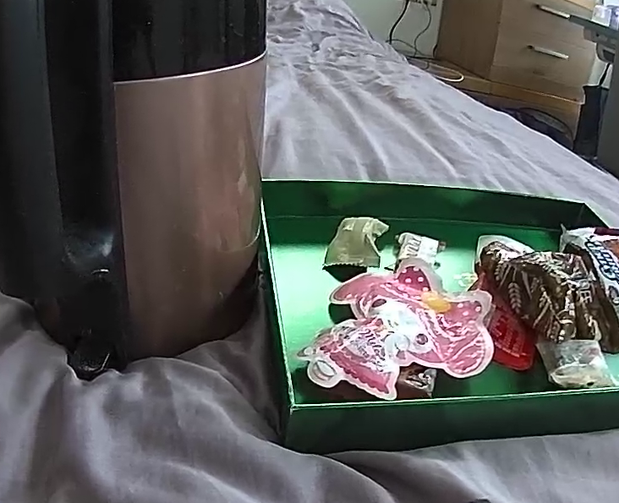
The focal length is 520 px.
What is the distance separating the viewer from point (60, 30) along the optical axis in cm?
16.4

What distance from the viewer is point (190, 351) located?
0.271 metres

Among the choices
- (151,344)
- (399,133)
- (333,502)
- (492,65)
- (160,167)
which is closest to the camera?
(333,502)

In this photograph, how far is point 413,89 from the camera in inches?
30.94

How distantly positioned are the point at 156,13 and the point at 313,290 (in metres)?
0.196

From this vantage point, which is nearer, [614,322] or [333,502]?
[333,502]

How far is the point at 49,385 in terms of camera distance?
215 millimetres

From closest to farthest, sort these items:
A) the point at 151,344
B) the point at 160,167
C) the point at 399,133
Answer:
1. the point at 160,167
2. the point at 151,344
3. the point at 399,133

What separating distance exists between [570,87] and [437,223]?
1.702m

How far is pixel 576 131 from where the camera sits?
1619 millimetres

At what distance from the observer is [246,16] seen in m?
0.211

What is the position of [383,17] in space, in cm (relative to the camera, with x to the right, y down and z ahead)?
(30.5, -90.9, 186.0)

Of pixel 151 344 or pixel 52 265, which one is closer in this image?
pixel 52 265

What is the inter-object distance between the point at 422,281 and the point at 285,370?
129 millimetres

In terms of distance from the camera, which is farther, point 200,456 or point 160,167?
point 160,167

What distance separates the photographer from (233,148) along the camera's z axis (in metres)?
0.239

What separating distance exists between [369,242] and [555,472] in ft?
0.616

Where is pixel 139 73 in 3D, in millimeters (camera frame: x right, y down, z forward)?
(-63, -72, 189)

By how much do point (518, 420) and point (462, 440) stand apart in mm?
31

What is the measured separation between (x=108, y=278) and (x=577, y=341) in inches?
10.22

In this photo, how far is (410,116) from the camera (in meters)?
0.641

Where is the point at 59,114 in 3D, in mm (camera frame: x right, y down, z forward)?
(-94, -57, 183)

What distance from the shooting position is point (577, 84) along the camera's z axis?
5.682 feet
